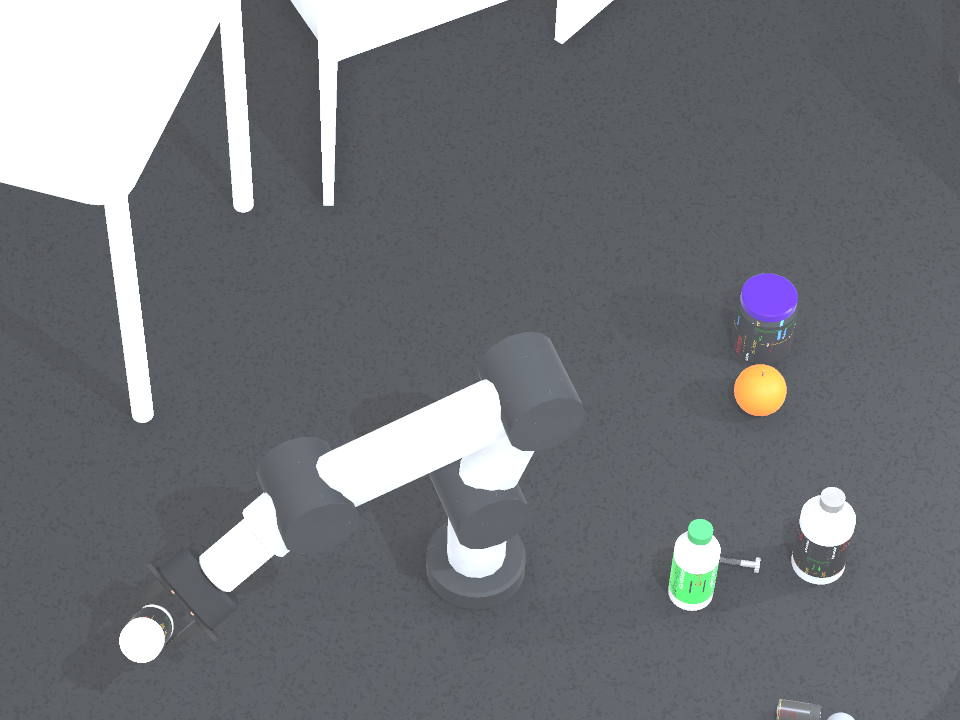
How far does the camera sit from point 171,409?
11.156ft

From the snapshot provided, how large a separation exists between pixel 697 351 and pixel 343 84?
68.2 cm

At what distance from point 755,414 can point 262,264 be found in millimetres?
701

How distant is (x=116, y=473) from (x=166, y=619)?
31.0cm

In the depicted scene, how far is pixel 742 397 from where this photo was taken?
3.385m

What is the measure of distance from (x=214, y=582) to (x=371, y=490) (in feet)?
0.711

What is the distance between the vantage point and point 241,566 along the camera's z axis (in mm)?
3049

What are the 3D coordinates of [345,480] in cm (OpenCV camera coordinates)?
(-15.5, 13.9, 301.1)

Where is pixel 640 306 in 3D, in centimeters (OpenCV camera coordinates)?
(21.6, -7.2, 352.7)

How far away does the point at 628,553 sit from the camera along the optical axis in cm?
328.0

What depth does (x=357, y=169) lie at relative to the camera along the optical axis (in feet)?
12.030

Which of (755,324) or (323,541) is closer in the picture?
(323,541)

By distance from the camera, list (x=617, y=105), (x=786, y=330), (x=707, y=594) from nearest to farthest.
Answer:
(x=707, y=594) → (x=786, y=330) → (x=617, y=105)

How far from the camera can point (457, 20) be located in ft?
12.642

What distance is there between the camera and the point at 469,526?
3082mm

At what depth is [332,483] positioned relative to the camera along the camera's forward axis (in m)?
3.015

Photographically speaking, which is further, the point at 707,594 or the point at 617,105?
the point at 617,105
